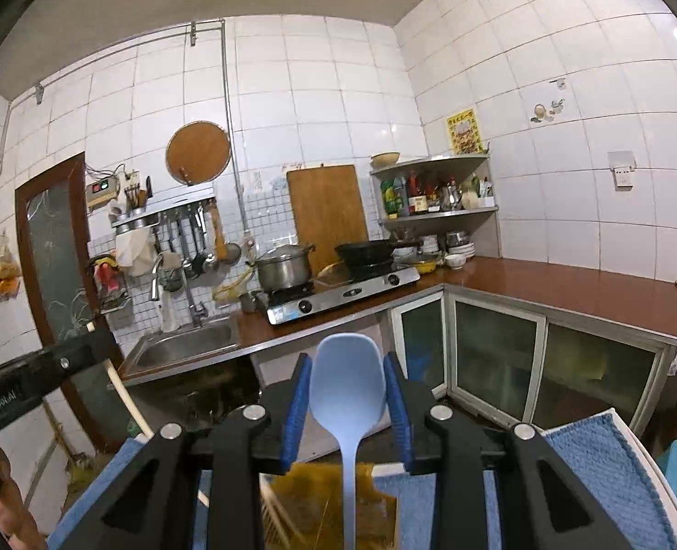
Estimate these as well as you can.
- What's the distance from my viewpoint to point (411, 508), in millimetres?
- It's about 286 mm away.
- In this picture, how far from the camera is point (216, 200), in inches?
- Its depth is about 54.1 in.
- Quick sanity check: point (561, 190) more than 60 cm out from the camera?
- yes
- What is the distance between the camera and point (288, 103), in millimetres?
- Maybe 1471 mm.
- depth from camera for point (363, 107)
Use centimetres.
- Its depth is about 166.4 cm.
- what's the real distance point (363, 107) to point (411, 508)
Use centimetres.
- approx 201.3 cm
